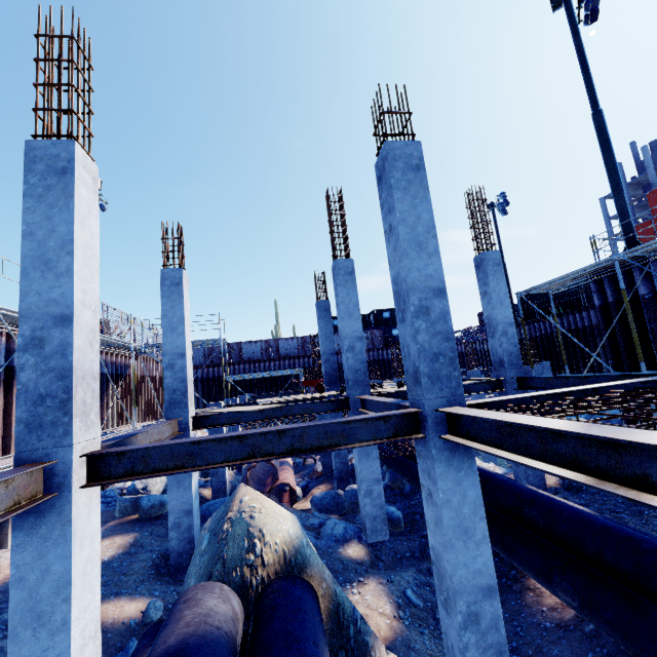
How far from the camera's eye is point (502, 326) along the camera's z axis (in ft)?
34.3

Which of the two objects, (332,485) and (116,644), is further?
(332,485)

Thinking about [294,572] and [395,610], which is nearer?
[294,572]

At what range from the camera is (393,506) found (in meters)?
12.4

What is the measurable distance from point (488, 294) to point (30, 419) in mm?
11346

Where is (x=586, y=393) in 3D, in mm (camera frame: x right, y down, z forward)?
(4105, 1036, 5223)

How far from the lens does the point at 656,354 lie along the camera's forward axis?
10.1m

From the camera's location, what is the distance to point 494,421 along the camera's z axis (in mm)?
3514

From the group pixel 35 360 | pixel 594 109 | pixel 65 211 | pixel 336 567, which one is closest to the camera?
pixel 35 360

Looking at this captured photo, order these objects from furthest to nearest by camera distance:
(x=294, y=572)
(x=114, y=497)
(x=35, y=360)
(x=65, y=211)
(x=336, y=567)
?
(x=114, y=497) > (x=336, y=567) > (x=294, y=572) > (x=65, y=211) > (x=35, y=360)

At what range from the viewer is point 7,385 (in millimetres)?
10328

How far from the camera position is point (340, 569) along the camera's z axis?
8.34m

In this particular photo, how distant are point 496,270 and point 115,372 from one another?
18.4 m

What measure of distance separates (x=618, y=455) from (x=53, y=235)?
20.3ft

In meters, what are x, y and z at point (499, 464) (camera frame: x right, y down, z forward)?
(7.09, 5.64, 13.62)

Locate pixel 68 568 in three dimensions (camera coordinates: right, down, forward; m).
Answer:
(-2.89, 2.66, 3.65)

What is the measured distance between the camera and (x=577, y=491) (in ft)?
31.6

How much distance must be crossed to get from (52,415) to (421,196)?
5.73m

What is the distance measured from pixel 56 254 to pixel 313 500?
41.3 ft

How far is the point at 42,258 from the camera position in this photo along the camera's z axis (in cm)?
415

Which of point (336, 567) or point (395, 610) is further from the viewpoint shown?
point (336, 567)

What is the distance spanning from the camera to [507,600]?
729 cm

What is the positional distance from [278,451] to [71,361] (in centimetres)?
279
